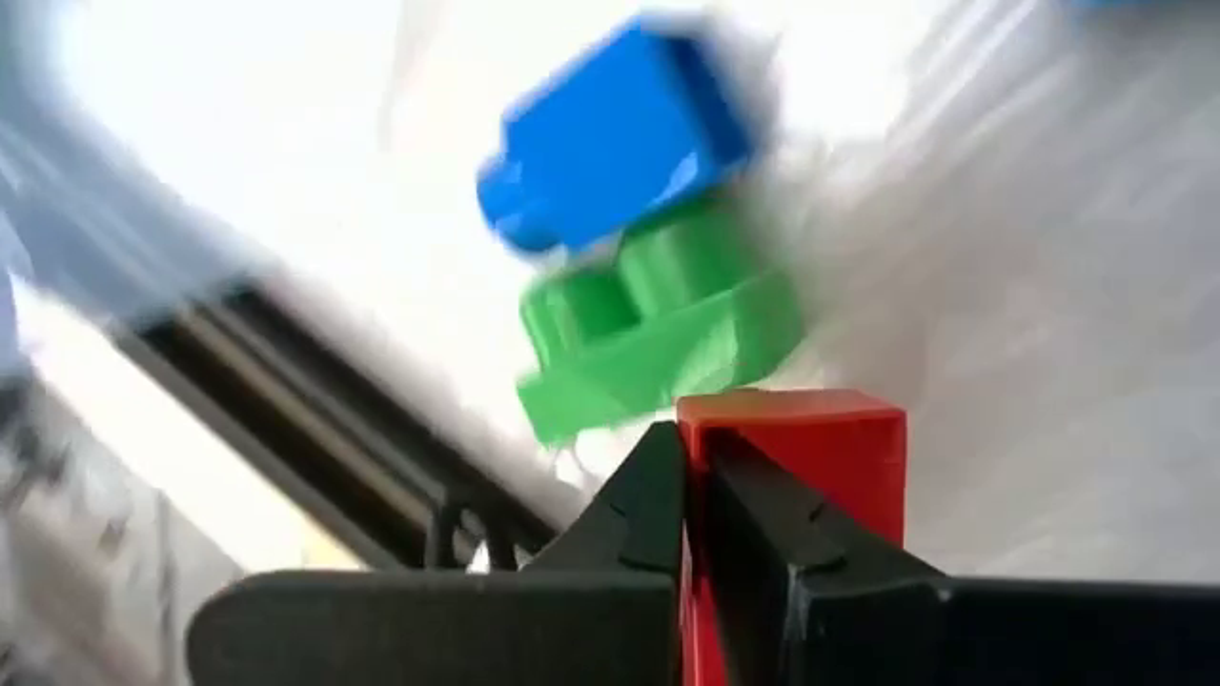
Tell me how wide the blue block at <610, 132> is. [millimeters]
32mm
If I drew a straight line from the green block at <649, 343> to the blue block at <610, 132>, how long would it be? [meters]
0.043m
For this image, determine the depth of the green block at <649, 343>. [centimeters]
13.1cm
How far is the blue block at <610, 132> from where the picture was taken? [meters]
0.117m
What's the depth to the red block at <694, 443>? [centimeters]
9.3cm
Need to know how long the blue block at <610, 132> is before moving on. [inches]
2.3in
